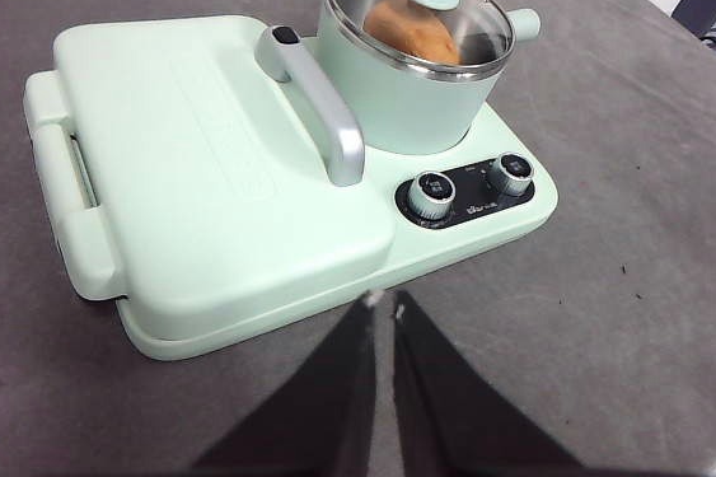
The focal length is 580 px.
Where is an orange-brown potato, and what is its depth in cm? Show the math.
Position in the image: (398, 22)
Edges: (372, 7), (458, 54)
Size in the image = √((458 − 372)² + (54 − 7)²) = 98 px
Real size ≈ 8.0 cm
Depth = focal length × real size ÷ size in the image = 580 × 8.0 ÷ 98 = 47.3 cm
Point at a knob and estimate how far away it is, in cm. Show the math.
Position in the image: (433, 187)
Edges: (431, 172), (431, 219)
Size in the image = 219 − 172 = 47 px
Real size ≈ 3.6 cm
Depth = focal length × real size ÷ size in the image = 580 × 3.6 ÷ 47 = 44.4 cm
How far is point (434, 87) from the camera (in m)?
0.420
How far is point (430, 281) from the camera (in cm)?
46.2
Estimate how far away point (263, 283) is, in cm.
32.3
